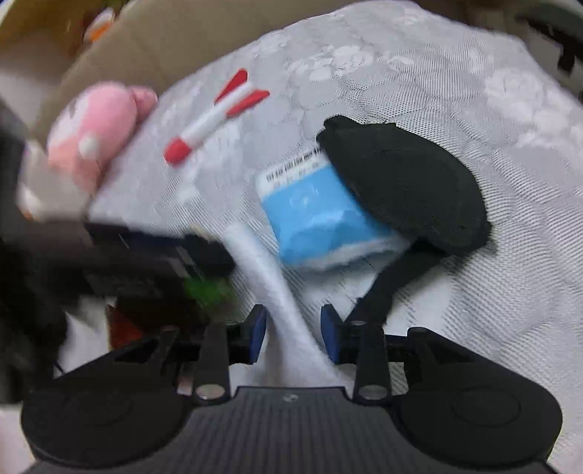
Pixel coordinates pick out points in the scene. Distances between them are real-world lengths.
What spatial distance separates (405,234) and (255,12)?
0.769 meters

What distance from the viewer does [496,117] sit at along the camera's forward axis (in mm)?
182

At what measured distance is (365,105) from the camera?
0.856ft

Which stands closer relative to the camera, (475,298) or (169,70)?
(475,298)

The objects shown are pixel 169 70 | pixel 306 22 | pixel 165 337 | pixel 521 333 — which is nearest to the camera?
pixel 165 337

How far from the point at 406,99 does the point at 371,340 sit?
0.828 feet

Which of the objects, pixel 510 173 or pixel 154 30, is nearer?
pixel 510 173

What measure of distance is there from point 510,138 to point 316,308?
0.692 feet

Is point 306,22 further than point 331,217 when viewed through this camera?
Yes

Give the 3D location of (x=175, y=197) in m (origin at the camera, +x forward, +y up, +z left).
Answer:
(0.321, 0.051, 0.144)

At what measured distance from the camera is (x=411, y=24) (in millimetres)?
344

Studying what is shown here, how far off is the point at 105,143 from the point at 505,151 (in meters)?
0.676

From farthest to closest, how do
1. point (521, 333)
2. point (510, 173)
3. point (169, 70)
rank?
point (169, 70), point (510, 173), point (521, 333)

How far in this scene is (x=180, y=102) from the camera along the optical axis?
55.0cm

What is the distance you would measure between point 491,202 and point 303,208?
0.131 metres

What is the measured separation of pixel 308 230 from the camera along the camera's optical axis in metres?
0.155

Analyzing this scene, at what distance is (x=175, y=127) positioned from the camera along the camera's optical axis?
1.534 feet

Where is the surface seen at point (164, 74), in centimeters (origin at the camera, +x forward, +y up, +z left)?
(68.3, 50.7, 39.0)

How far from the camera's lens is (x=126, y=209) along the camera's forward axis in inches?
14.86

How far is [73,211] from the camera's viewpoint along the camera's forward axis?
0.446 metres

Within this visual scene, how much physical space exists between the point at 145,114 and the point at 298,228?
68.2 centimetres

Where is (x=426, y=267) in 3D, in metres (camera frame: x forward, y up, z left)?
(0.133, -0.015, -0.071)

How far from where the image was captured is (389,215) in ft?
0.465
